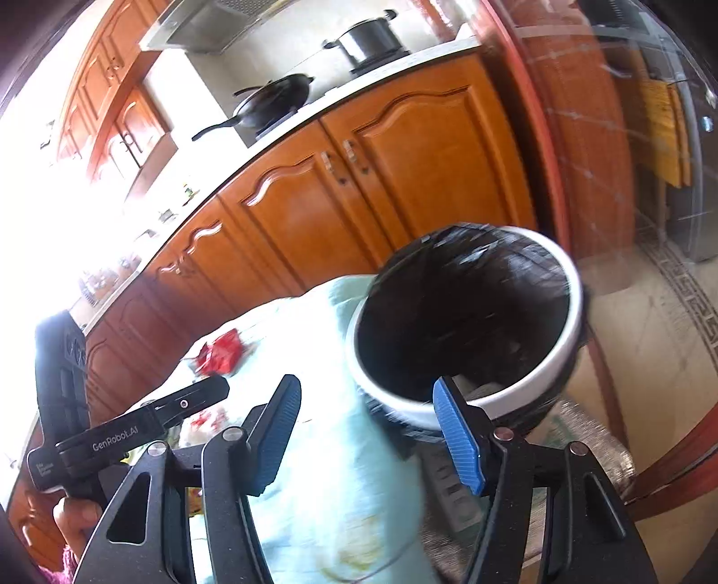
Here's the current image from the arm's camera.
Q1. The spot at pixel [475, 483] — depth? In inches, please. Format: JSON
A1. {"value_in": 2.6}

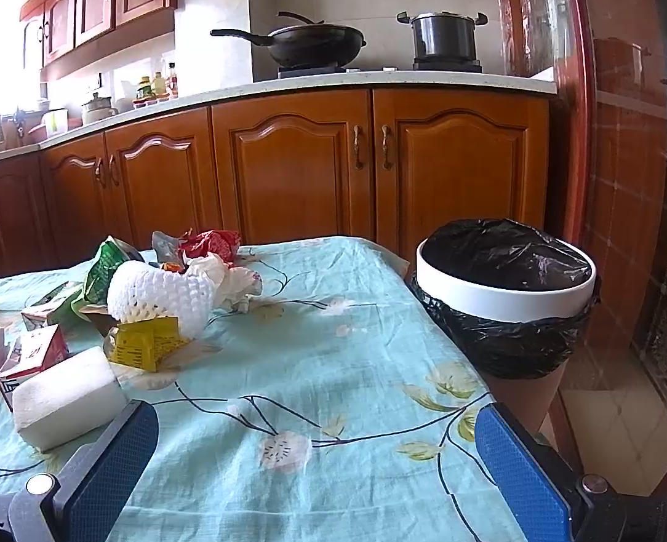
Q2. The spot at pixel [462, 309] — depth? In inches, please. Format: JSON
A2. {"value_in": 12.8}

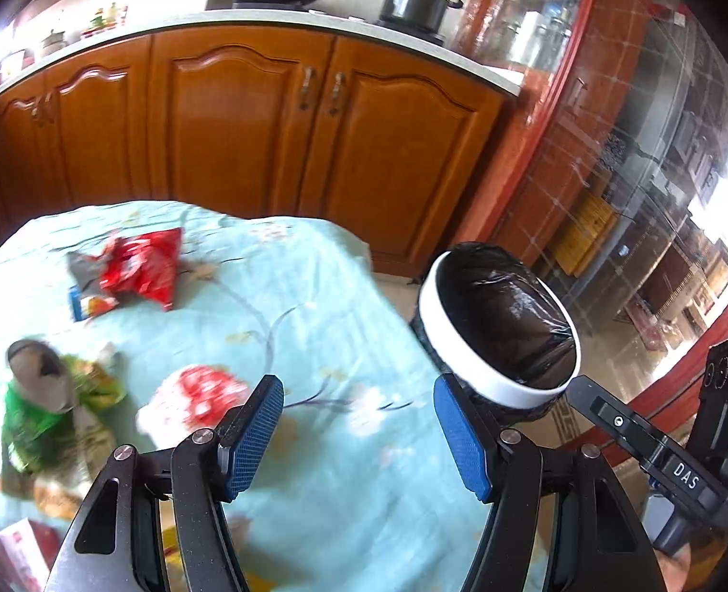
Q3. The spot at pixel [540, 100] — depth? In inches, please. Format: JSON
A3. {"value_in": 21.0}

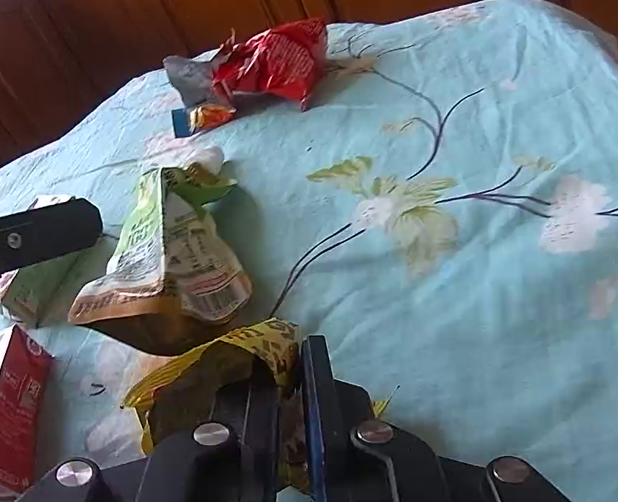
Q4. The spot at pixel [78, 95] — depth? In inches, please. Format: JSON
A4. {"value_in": 50.9}

